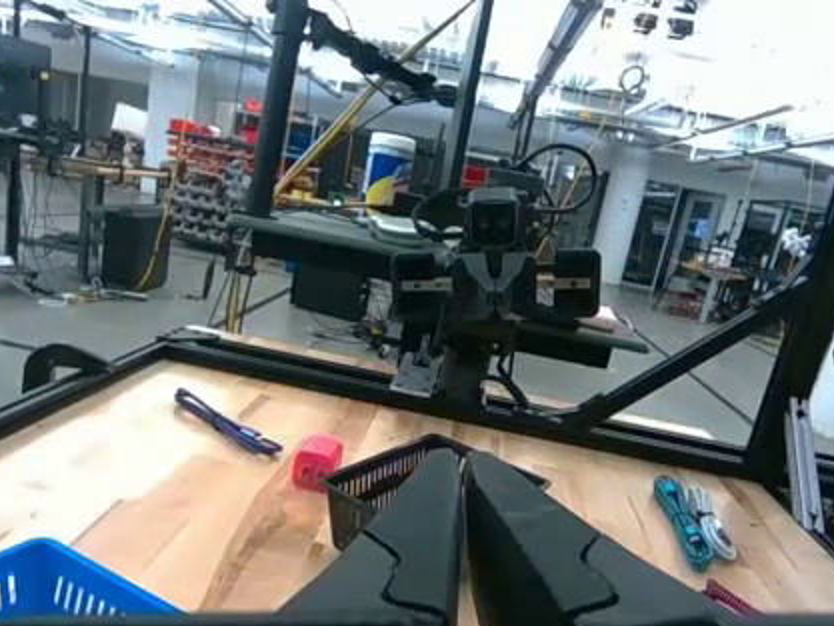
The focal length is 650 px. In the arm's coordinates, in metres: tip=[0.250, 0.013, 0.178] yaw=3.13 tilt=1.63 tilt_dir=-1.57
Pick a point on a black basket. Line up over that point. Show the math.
Black basket: at (365, 483)
Where the gripper would land: below the image
Error right in the image ~ -0.009 m
Error up in the image ~ 0.328 m
Image right, in the arm's axes = (cos(yaw), sin(yaw)) = (cos(3.13), sin(3.13)) = (-1.000, 0.012)
Image up, in the arm's axes = (-sin(yaw), cos(yaw)) = (-0.012, -1.000)
Move = error right * image right + error up * image up = -0.009 * (-1.000, 0.012) + 0.328 * (-0.012, -1.000) = (0.005, -0.328) m
New position = tip + move = (0.250, 0.013) + (0.005, -0.328) = (0.255, -0.315) m
Length of the move = sqrt(0.005**2 + (-0.328)**2) = 0.328 m
Already lined up (within 0.02 m)? 0.328 >= 0.02, so no
